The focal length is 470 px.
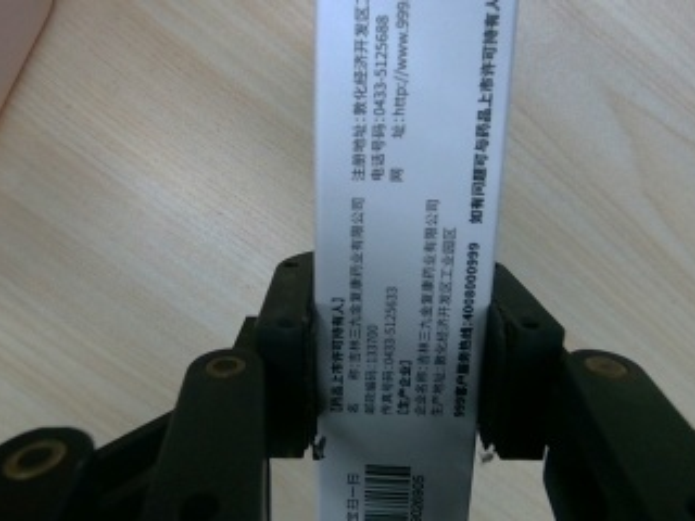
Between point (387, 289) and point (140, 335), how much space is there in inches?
5.74

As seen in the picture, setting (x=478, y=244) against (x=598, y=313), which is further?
(x=598, y=313)

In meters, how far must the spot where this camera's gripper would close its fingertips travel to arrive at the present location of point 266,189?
0.072

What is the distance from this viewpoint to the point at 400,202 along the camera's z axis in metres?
0.061

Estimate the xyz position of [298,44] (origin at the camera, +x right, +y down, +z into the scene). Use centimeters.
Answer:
(-1.6, -7.1, 15.4)

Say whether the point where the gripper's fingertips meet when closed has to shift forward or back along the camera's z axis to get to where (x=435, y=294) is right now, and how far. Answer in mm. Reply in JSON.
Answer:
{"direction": "back", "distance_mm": 47}

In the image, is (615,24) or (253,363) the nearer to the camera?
(253,363)

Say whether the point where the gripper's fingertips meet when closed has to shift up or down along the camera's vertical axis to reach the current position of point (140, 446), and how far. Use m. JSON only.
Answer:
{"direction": "down", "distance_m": 0.019}

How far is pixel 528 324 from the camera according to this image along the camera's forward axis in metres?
0.070

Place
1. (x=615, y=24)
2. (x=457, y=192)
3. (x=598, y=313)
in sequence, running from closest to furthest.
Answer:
(x=457, y=192), (x=615, y=24), (x=598, y=313)

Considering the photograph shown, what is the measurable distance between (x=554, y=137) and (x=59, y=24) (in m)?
0.169

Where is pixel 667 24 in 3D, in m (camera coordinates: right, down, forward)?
(0.102, -0.075, 0.150)

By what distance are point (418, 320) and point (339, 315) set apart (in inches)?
0.43

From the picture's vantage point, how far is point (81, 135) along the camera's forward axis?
16.2 centimetres

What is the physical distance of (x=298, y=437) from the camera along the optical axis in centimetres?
7.1

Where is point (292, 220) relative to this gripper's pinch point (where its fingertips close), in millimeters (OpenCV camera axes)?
(-28, -21, 56)

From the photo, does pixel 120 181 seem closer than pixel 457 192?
No

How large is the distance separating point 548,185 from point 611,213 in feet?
0.082

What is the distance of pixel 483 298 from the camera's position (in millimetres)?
66

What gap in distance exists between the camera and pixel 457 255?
63mm

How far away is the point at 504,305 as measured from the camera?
0.074 meters

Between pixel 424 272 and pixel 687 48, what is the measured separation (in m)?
0.150

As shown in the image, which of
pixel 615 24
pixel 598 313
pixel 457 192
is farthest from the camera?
pixel 598 313

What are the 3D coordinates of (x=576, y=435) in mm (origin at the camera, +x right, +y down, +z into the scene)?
(30, 23, 62)

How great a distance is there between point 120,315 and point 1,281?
46 mm

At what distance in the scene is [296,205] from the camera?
0.167 meters

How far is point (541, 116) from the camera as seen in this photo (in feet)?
0.518
